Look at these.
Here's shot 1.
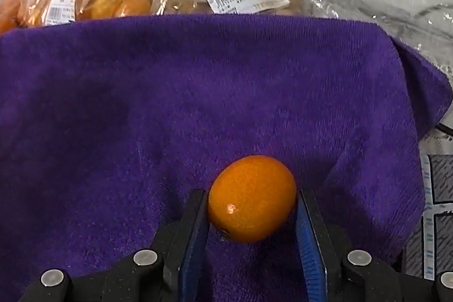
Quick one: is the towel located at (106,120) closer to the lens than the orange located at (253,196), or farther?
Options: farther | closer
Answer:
farther
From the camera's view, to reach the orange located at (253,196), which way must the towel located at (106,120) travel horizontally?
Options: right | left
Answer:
right
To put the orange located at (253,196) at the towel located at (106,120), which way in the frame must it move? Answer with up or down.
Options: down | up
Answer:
up
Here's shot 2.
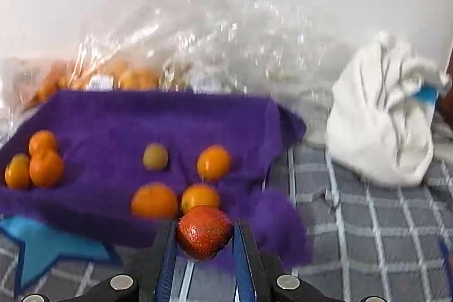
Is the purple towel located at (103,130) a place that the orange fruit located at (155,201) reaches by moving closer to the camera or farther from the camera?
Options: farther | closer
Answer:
farther
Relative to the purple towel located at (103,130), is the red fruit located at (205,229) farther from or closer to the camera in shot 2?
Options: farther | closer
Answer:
closer
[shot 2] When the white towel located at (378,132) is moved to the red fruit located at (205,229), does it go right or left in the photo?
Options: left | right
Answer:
left
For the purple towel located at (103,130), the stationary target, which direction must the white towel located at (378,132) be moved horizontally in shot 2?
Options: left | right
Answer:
left
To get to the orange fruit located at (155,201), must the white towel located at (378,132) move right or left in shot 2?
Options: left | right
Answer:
left
